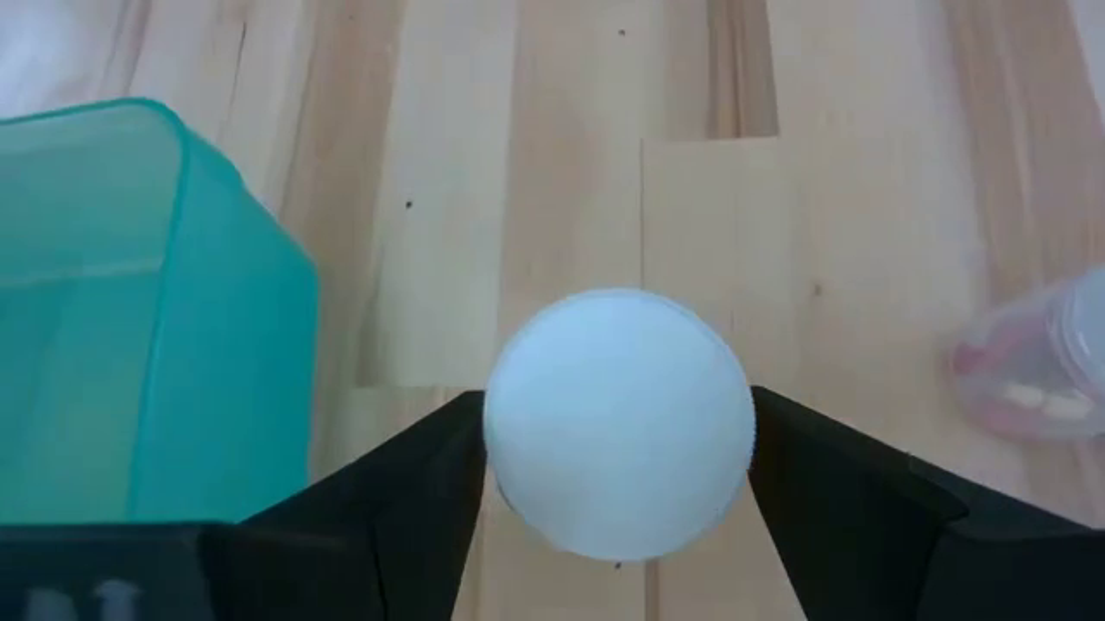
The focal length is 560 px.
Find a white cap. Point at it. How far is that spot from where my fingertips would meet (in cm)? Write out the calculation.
Where the fingertips would meet: at (609, 414), depth ≈ 11.0 cm
White cap: at (618, 414), depth ≈ 8.8 cm
Ahead = object depth - fingertip depth = 8.8 - 11.0 = -2.2 cm
Right of the fingertips ≈ 0.0 cm
Down from the fingertips ≈ -0.4 cm
Distance = √(ahead² + right² + down²) = √((-2.2)² + 0.0² + (-0.4)²) = 2.2 cm
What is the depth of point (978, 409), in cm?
14.3
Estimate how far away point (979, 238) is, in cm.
15.6
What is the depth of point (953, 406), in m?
0.144
